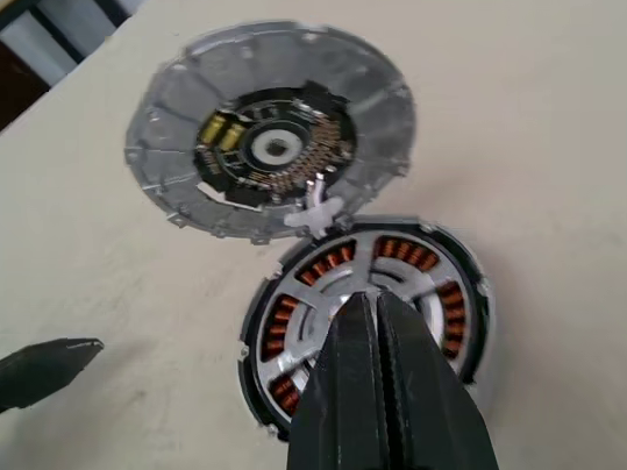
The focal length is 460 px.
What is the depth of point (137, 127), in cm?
12.6
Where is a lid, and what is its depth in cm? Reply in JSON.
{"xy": [178, 114], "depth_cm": 12.8}
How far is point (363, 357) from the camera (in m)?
0.076
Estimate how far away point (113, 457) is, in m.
0.198
